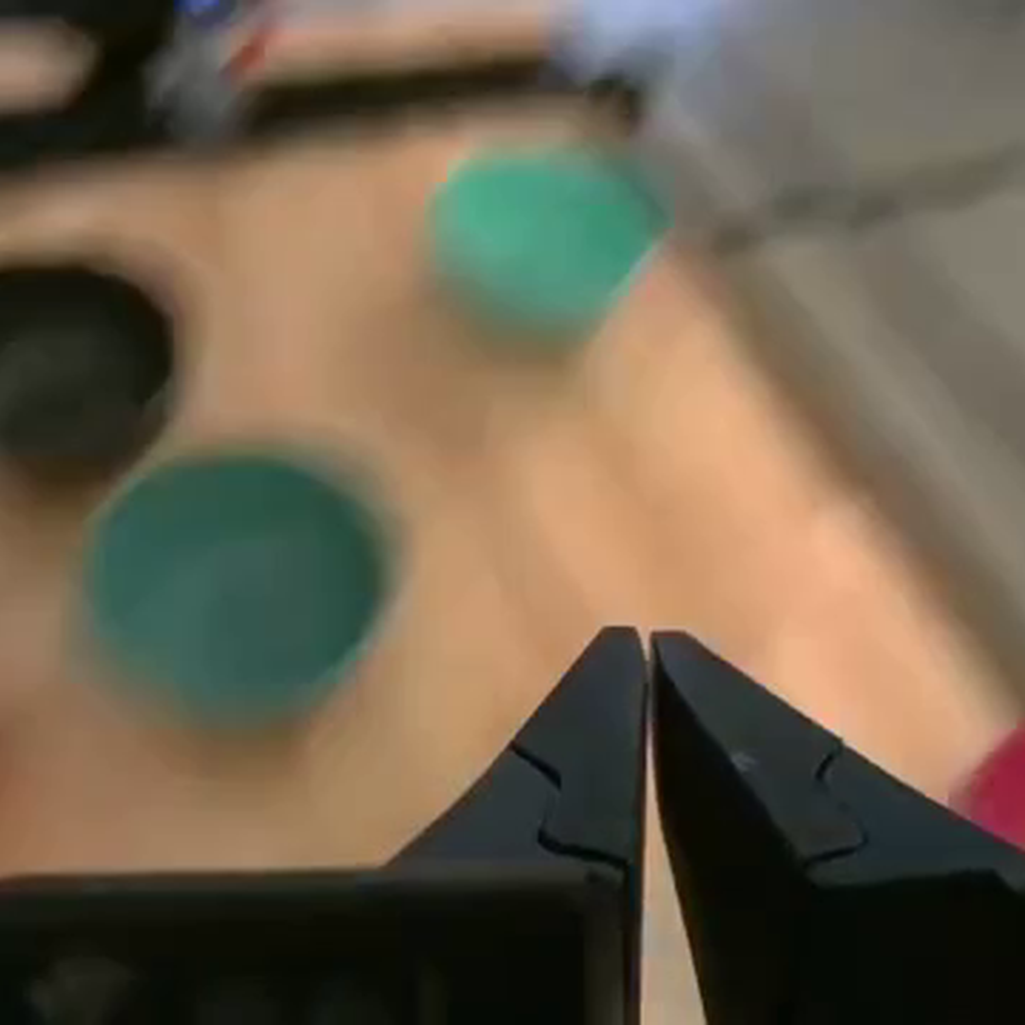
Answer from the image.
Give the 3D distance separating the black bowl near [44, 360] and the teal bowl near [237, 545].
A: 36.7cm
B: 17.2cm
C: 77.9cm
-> B
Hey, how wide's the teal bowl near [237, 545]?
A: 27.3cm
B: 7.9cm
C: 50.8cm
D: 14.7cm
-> D
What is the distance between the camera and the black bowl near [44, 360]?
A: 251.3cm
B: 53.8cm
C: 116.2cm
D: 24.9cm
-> B
